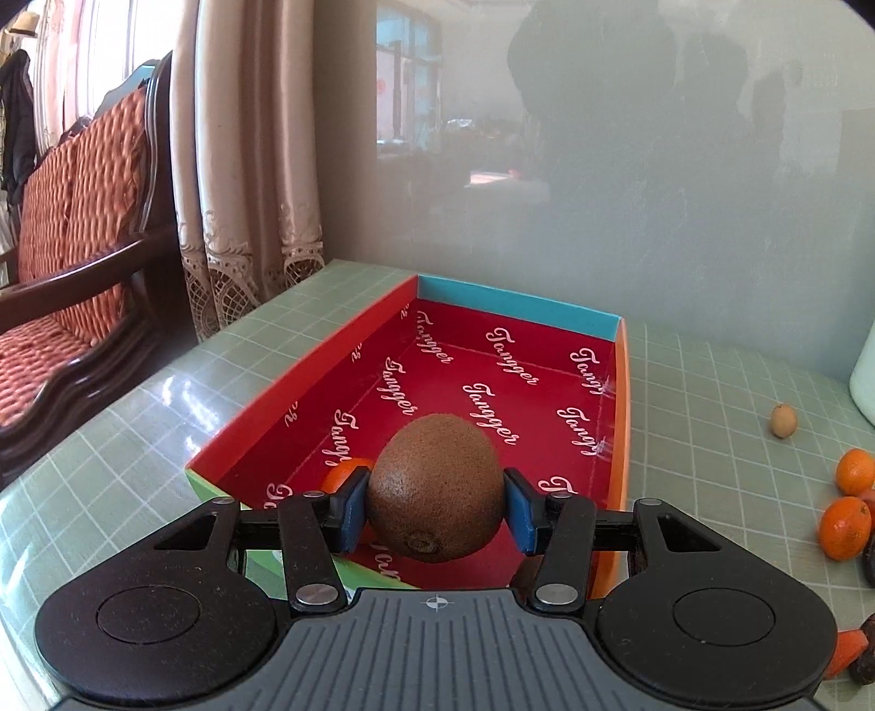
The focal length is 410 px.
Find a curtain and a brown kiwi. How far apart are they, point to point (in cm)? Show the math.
Curtain: at (246, 164), depth ≈ 43.9 cm
Brown kiwi: at (435, 487), depth ≈ 11.6 cm
Difference across the image ≈ 39.6 cm
Depth difference = 43.9 - 11.6 = 32.3 cm
Total distance = √(difference across the image² + depth difference²) = √(39.6² + 32.3²) = 51.1 cm
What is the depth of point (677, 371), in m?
0.320
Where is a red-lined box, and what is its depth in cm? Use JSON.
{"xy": [514, 315], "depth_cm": 30.4}
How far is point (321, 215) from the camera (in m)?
0.559
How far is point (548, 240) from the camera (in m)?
0.448
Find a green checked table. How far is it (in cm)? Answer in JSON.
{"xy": [137, 438], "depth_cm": 22.6}
